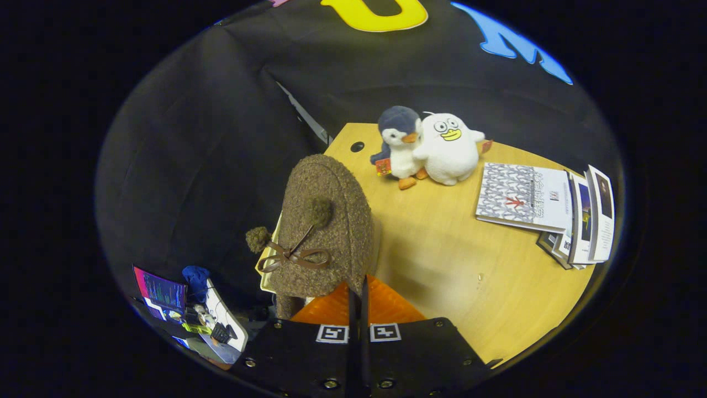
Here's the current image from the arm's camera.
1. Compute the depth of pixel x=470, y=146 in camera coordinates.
33.7 cm
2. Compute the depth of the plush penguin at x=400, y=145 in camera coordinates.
37.5 cm
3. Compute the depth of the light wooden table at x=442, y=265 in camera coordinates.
36.8 cm
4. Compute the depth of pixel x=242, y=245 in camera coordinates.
88.3 cm
